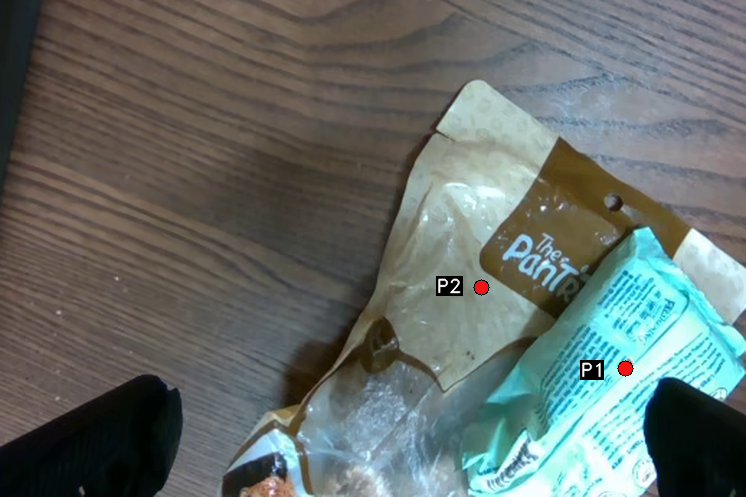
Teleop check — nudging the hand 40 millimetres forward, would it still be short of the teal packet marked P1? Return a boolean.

true

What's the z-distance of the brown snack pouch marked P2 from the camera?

By my estimate, the brown snack pouch marked P2 is 186 millimetres from the camera.

